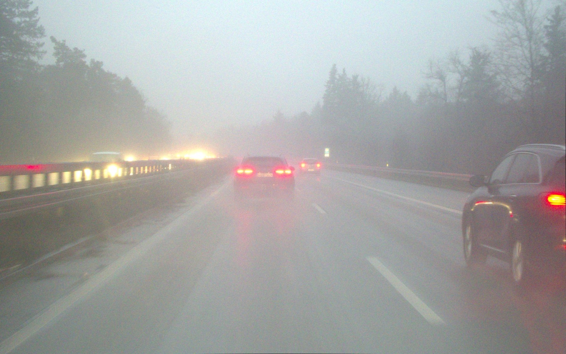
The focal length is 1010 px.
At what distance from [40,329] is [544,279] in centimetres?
460

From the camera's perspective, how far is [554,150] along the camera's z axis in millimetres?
9245

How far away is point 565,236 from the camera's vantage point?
919cm

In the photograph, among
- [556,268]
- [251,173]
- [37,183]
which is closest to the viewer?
[556,268]

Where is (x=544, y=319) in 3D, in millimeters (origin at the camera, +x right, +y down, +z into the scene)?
(2434, 1345, 9349)

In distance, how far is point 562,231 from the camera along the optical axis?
9240mm

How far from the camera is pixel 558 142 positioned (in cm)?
940

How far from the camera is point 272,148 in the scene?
29660mm

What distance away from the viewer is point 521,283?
9.32 metres

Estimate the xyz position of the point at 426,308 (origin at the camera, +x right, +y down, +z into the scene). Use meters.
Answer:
(1.50, 1.38, 10.40)

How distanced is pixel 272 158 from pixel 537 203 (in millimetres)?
20481

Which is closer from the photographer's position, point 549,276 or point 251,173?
point 549,276

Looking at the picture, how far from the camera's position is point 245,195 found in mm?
29437

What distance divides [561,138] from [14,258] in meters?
6.55

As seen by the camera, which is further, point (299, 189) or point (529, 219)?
point (299, 189)

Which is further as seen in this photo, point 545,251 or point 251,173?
point 251,173

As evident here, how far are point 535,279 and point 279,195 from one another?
2027cm

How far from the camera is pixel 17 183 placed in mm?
17068

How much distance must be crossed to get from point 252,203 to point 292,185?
1.29 m

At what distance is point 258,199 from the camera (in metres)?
29.5

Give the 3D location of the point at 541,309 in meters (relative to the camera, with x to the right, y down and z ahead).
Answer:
(2.42, 1.25, 9.38)

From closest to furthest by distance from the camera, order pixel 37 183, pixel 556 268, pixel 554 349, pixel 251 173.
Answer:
pixel 554 349
pixel 556 268
pixel 37 183
pixel 251 173

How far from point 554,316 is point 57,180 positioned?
12766mm
